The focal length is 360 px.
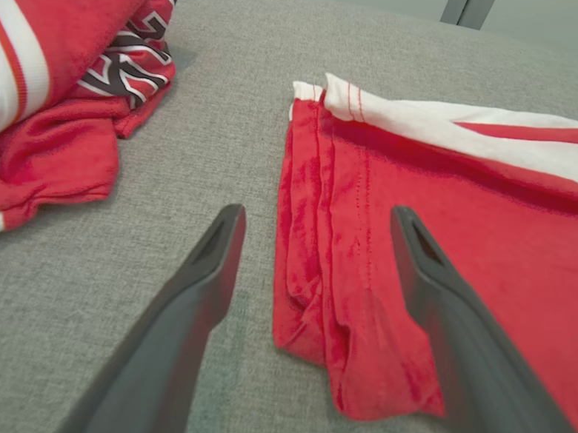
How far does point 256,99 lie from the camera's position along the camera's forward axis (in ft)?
0.655

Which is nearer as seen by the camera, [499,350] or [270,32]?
[499,350]

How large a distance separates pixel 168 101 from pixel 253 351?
0.444 ft

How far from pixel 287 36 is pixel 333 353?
0.711ft

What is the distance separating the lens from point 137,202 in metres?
0.152

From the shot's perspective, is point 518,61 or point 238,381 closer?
point 238,381

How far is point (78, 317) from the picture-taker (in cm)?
12.5

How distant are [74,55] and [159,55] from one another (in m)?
0.042

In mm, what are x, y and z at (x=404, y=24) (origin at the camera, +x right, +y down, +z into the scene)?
(103, -171, 306)

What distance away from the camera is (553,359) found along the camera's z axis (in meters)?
0.128

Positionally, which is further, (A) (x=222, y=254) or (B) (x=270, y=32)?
(B) (x=270, y=32)

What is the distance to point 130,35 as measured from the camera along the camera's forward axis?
16.4 cm

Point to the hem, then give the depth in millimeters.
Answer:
(314, 186), 164 millimeters

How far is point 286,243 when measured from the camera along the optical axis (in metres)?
0.146

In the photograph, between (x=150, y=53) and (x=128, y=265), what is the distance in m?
0.101

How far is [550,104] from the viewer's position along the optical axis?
23.5 cm

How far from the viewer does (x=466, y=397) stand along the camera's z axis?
0.211 feet

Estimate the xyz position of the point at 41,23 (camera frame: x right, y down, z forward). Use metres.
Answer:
(-0.097, -0.076, 0.139)
